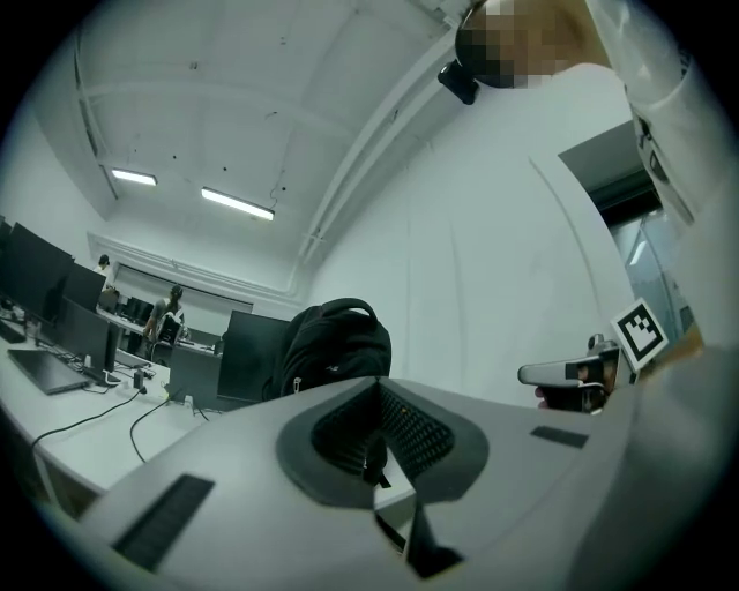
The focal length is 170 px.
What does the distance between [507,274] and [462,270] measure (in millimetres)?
194

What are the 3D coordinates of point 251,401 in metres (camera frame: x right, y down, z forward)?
(-0.457, 0.409, 0.524)

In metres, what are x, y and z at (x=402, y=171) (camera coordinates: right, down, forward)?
(0.291, -1.148, 1.420)

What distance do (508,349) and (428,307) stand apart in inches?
15.60

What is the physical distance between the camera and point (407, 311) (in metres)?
0.927

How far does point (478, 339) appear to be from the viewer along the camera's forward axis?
55.9 cm

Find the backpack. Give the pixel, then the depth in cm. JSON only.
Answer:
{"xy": [335, 348], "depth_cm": 37.1}

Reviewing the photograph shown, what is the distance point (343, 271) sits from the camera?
6.404 ft

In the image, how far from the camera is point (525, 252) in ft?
1.563

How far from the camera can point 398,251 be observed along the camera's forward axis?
1142 mm

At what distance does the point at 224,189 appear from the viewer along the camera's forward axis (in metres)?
2.114

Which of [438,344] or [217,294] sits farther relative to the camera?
[217,294]

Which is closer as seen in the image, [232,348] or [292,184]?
[232,348]

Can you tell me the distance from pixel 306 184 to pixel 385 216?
1.589 meters

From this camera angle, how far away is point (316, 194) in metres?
2.388

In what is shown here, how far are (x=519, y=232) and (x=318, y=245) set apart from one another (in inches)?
104.87

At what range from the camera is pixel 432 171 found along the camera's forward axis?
3.388 feet

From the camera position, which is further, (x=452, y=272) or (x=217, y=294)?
(x=217, y=294)
